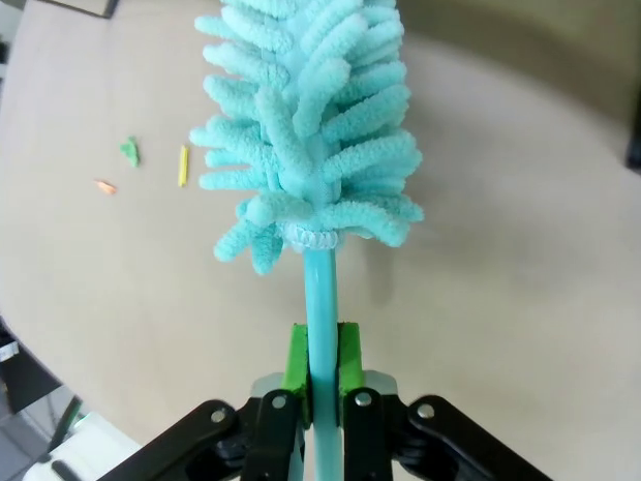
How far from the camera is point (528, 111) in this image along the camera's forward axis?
0.176 metres

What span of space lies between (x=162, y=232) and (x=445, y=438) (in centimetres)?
24.1

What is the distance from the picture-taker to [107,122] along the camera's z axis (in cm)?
26.1

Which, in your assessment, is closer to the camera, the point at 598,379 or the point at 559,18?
the point at 559,18

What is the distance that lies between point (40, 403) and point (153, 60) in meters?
3.149

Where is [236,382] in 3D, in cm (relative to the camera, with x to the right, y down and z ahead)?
(-6.5, 10.9, 27.1)

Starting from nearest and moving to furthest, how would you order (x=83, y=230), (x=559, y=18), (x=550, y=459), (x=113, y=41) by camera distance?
(x=559, y=18) < (x=550, y=459) < (x=113, y=41) < (x=83, y=230)

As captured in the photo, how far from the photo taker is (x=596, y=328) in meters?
0.185

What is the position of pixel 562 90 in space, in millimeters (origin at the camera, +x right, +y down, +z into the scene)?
(135, -84, 167)

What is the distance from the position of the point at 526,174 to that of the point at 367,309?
0.124 meters

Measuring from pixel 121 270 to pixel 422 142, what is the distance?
253 mm

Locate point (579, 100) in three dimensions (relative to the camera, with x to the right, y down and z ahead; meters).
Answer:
(0.146, -0.079, 0.165)

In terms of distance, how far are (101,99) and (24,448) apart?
3.892 m

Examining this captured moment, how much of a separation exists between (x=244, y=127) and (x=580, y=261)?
19.6cm

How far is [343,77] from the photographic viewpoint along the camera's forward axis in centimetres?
8.6

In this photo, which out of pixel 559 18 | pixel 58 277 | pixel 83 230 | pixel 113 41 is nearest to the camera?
pixel 559 18

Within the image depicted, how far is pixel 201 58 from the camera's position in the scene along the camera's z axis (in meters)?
0.226

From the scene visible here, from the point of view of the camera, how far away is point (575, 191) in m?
0.176

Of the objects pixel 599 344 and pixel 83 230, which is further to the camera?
pixel 83 230

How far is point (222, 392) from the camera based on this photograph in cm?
27.8

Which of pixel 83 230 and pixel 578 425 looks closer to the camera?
pixel 578 425

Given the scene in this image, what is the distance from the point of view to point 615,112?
0.518 ft

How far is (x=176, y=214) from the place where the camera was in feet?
0.840
